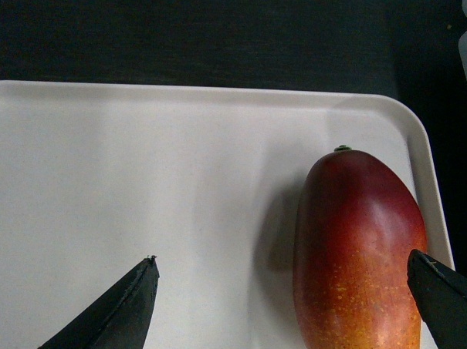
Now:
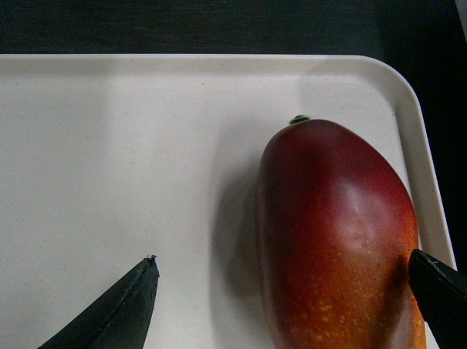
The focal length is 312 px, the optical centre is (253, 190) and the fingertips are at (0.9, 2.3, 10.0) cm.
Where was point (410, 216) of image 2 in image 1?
[421, 230]
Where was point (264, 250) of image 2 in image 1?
[300, 242]
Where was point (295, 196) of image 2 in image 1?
[330, 206]
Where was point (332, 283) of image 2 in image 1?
[348, 271]
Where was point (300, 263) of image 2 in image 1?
[326, 254]
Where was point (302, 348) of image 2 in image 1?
[319, 317]
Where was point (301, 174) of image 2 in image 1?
[336, 191]
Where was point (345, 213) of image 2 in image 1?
[366, 222]
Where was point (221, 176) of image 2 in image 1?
[265, 187]
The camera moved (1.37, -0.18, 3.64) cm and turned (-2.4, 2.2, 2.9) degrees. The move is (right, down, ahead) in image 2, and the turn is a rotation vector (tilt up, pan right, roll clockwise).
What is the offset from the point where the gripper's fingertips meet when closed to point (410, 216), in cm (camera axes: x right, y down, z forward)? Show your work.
Match in image 1: (421, 230)
Lens distortion: small, but the parallax is too slight for a reliable depth
Depth ≈ 10.8 cm
Right of the camera = (x - centre x) · depth / focal length = (410 - 253) · 10.8 / 312 = 5.4 cm
Down from the camera = (y - centre y) · depth / focal length = (216 - 190) · 10.8 / 312 = 0.9 cm
Offset = (right, down, depth) - fingertips = (5.4, 0.9, 10.8) - (0.9, 2.3, 10.0) = (4.5, -1.4, 0.8) cm
Would the fingertips close on that exact spot? maybe
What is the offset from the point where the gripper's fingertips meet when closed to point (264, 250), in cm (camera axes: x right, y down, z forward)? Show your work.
Match in image 1: (300, 242)
Lens distortion: small
Without the rotation = (300, 242) rotated by (2.4, -2.2, -2.9) degrees = (290, 226)
Shift in x = 290 - 264 = 26 px
Pixels from centre = 290 - 253 = 37 px
Depth = (focal length · move right - pixels from centre · move ahead) / shift = (312 · 1.37 - 37 · 3.64) / 26 = (427.44 - 134.68) / 26 = 292.76 / 26 = 11.3 cm
Right of the camera = (x - centre x) · depth / focal length = (264 - 253) · 11.3 / 312 = 0.4 cm
Down from the camera = (y - centre y) · depth / focal length = (250 - 190) · 11.3 / 312 = 2.2 cm
Offset = (right, down, depth) - fingertips = (0.4, 2.2, 11.3) - (0.9, 2.3, 10.0) = (-0.5, -0.1, 1.3) cm
Would the fingertips close on that exact spot? maybe
